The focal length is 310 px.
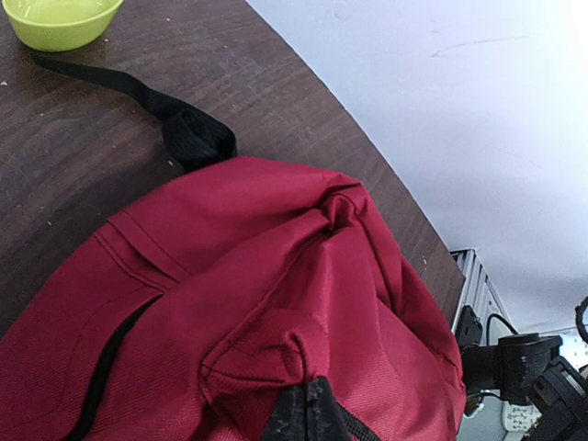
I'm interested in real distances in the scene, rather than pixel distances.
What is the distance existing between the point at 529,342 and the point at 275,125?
1.240 ft

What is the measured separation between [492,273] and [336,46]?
48.9 cm

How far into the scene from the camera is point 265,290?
0.452 feet

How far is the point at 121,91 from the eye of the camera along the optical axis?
0.708ft

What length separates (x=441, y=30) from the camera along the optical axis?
31.8 centimetres

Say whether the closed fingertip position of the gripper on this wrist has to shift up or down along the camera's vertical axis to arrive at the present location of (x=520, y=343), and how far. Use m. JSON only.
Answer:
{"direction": "down", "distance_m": 0.079}

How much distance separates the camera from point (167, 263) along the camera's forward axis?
171 mm

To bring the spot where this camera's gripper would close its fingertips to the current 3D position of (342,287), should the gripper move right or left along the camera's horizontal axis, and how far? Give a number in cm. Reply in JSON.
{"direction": "right", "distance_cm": 2.0}

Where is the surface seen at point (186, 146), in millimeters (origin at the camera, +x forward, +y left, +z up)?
(208, 83, 60)

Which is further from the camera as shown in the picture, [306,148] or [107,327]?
[306,148]

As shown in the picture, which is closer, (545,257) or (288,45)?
(288,45)

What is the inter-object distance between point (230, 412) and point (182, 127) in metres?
0.19

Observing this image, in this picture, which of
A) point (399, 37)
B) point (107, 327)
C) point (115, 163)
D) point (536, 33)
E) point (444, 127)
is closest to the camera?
point (107, 327)

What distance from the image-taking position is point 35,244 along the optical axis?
0.15 m

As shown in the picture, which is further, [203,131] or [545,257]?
[545,257]

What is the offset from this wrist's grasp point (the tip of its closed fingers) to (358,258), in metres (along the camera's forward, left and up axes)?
(0.087, -0.033, 0.036)

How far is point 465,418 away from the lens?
363mm

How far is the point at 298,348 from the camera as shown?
91 mm

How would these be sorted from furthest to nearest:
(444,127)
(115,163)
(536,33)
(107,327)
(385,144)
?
(385,144), (444,127), (536,33), (115,163), (107,327)

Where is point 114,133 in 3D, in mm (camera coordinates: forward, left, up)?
(207, 149, 76)

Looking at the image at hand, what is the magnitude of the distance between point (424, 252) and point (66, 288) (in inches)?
15.77

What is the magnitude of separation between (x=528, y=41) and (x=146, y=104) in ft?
1.42

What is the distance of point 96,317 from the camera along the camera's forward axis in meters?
0.14

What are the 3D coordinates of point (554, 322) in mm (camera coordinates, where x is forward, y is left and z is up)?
(498, -552, -203)

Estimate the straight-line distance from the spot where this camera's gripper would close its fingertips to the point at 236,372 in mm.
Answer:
23

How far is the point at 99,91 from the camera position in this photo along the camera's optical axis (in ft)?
0.67

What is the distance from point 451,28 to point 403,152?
0.20m
